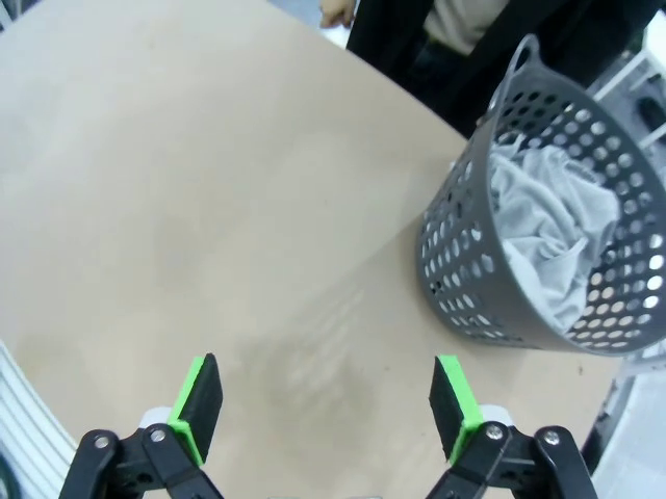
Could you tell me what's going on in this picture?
A gripper with black and bright green fingers is held over a pale tabletop, where a grey basket with holes holds some crumpled light-coloured cloth.
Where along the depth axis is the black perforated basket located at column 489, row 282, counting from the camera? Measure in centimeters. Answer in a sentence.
By my estimate, the black perforated basket located at column 489, row 282 is 24.5 cm from the camera.
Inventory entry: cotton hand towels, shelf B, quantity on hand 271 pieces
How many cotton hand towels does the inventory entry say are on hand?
The entry lists 271 pieces on hand.
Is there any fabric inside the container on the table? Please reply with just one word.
Yes
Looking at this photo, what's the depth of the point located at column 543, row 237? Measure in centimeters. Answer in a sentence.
Looking through the camera, the point located at column 543, row 237 is about 30.9 cm away.
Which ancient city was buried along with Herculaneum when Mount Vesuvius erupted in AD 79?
Pompeii was buried by that eruption.
